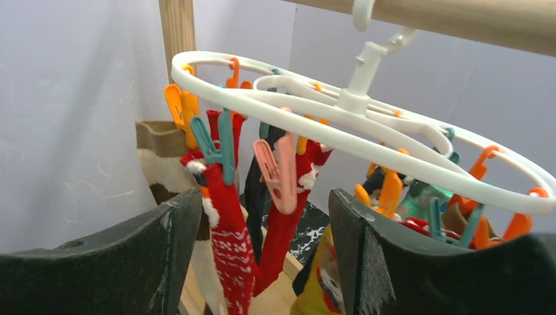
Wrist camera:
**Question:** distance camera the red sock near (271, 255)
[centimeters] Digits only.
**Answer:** 33.7

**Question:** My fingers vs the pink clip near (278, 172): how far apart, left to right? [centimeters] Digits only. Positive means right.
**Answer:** 0.9

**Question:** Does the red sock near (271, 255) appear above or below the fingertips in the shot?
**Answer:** below

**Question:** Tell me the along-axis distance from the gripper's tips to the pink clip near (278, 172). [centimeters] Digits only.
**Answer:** 4.2

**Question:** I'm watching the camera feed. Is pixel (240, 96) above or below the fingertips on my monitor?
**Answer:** above

